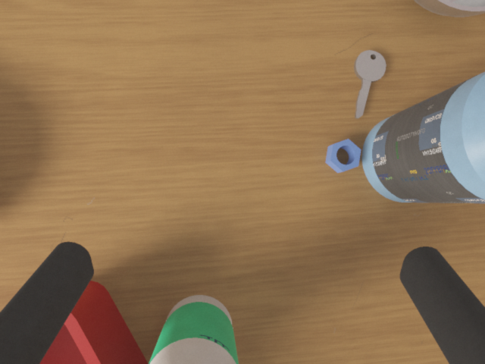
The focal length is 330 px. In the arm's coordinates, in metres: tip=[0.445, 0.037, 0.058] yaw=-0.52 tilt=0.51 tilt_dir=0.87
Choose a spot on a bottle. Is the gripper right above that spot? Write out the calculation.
Bottle: pixel (432, 149)
Spot straight below the gripper: (226, 225)
Gap right in the image ~ 0.093 m
Gap up in the image ~ 0.042 m
Image right, in the arm's axes = (cos(yaw), sin(yaw)) = (cos(-0.52), sin(-0.52)) = (0.868, -0.497)
Image up, in the arm's axes = (-sin(yaw), cos(yaw)) = (0.497, 0.868)
Move = gap right * image right + gap up * image up = 0.093 * (0.868, -0.497) + 0.042 * (0.497, 0.868) = (0.102, -0.010) m
Goal = tip + move = (0.445, 0.037) + (0.102, -0.010) = (0.547, 0.027) m
Length of the move = sqrt(0.102**2 + (-0.010)**2) = 0.102 m
Lined up (within 0.02 m)? 0.102 >= 0.02, so no
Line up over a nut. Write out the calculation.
Nut: pixel (351, 156)
Spot straight below the gripper: (226, 225)
Gap right in the image ~ 0.083 m
Gap up in the image ~ 0.048 m
Image right, in the arm's axes = (cos(yaw), sin(yaw)) = (cos(-0.52), sin(-0.52)) = (0.868, -0.497)
Image up, in the arm's axes = (-sin(yaw), cos(yaw)) = (0.497, 0.868)
Move = gap right * image right + gap up * image up = 0.083 * (0.868, -0.497) + 0.048 * (0.497, 0.868) = (0.096, 0.000) m
Goal = tip + move = (0.445, 0.037) + (0.096, 0.000) = (0.541, 0.037) m
Length of the move = sqrt(0.096**2 + 0.000**2) = 0.096 m
Lined up before moving (within 0.02 m)? 0.096 >= 0.02, so no
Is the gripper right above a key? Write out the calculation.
Key: pixel (368, 76)
Spot straight below the gripper: (226, 225)
Gap right in the image ~ 0.095 m
Gap up in the image ~ 0.103 m
Image right, in the arm's axes = (cos(yaw), sin(yaw)) = (cos(-0.52), sin(-0.52)) = (0.868, -0.497)
Image up, in the arm's axes = (-sin(yaw), cos(yaw)) = (0.497, 0.868)
Move = gap right * image right + gap up * image up = 0.095 * (0.868, -0.497) + 0.103 * (0.497, 0.868) = (0.134, 0.042) m
Goal = tip + move = (0.445, 0.037) + (0.134, 0.042) = (0.579, 0.079) m
Length of the move = sqrt(0.134**2 + 0.042**2) = 0.140 m
Lined up (within 0.02 m)? 0.140 >= 0.02, so no
